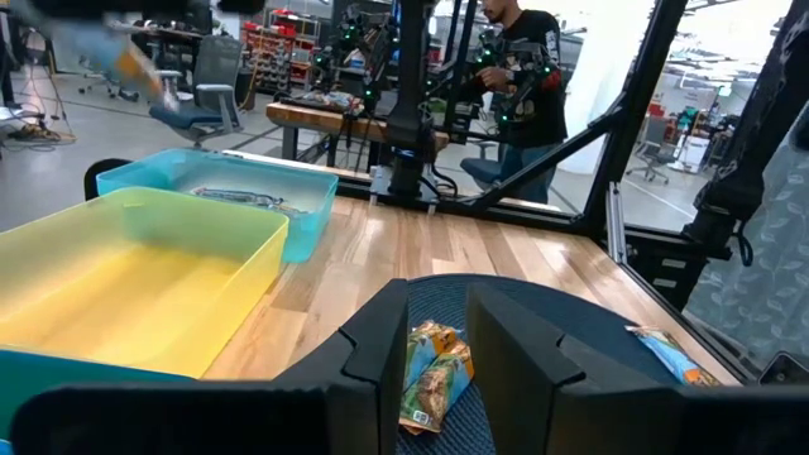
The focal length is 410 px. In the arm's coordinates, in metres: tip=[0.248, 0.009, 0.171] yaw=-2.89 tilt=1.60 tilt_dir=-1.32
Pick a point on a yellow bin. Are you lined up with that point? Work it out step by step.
Yellow bin: at (139, 273)
Going straight down, the gripper lands: below the picture
Error right in the picture ~ -0.271 m
Error up in the picture ~ 0.297 m
Picture right, in the arm's axes = (cos(yaw), sin(yaw)) = (cos(-2.89), sin(-2.89)) = (-0.969, -0.249)
Picture up, in the arm's axes = (-sin(yaw), cos(yaw)) = (0.249, -0.969)
Move = error right * picture right + error up * picture up = -0.271 * (-0.969, -0.249) + 0.297 * (0.249, -0.969) = (0.337, -0.220) m
Goal = tip + move = (0.248, 0.009) + (0.337, -0.220) = (0.585, -0.211) m
Distance to move = sqrt(0.337**2 + (-0.220)**2) = 0.402 m
Lined up (within 0.02 m)? 0.402 >= 0.02, so no
